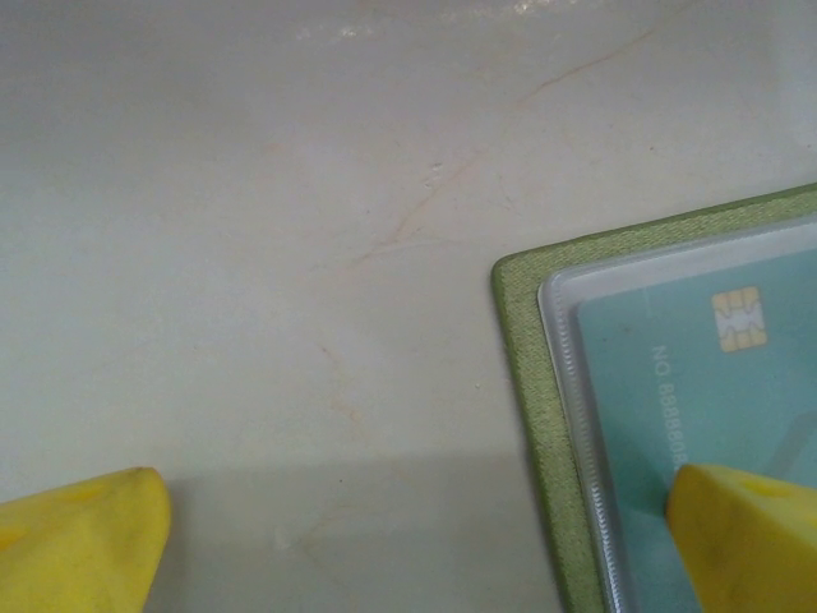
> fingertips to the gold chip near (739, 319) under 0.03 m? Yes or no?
No.
